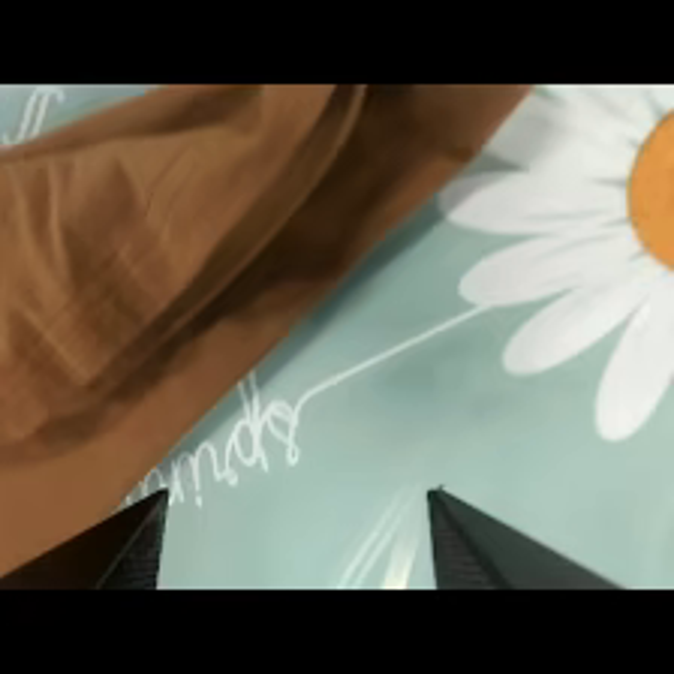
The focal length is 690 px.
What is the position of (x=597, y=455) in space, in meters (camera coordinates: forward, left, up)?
(0.185, -0.082, -0.022)

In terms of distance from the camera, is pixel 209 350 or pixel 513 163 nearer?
pixel 513 163

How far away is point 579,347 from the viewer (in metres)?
0.176

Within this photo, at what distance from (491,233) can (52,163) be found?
0.146m

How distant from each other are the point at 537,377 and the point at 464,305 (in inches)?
1.07

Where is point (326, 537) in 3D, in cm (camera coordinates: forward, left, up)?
(24.3, -1.2, -5.7)

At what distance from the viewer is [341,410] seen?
218 mm

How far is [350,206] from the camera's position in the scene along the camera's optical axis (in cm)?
18.9

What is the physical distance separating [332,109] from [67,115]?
0.094m

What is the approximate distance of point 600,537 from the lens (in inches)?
7.67

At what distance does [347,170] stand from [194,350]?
0.278 ft

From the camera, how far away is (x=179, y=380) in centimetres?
24.6

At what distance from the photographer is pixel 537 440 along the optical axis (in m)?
0.192

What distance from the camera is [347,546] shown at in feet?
0.790

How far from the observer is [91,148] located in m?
0.221

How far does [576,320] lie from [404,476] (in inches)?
2.88

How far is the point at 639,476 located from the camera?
0.183m

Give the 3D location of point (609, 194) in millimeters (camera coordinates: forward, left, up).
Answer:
(159, -73, 41)

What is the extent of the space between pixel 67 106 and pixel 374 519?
0.167 metres

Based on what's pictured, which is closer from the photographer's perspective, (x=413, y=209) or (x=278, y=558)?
(x=413, y=209)
